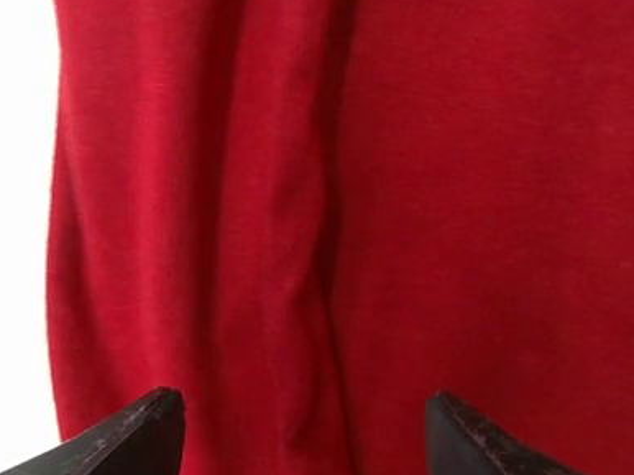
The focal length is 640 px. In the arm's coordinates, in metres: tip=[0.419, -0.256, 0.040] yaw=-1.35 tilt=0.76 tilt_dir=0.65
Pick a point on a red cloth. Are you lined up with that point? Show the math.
Red cloth: pixel (376, 168)
Where the gripper would land if lowered vertically: (317, 386)
Gap right in the image ≈ 0.015 m
Gap up in the image ≈ 0.052 m
Image right, in the arm's axes = (cos(yaw), sin(yaw)) = (cos(-1.35), sin(-1.35)) = (0.219, -0.976)
Image up, in the arm's axes = (-sin(yaw), cos(yaw)) = (0.976, 0.219)
Move = gap right × image right + gap up × image up = 0.015 × (0.219, -0.976) + 0.052 × (0.976, 0.219) = (0.054, -0.003) m
New position = tip + move = (0.419, -0.256) + (0.054, -0.003) = (0.473, -0.259) m
Length of the move = √(0.054² + (-0.003)²) = 0.054 m
Lined up (within 0.02 m)? 0.054 ≥ 0.02, so no
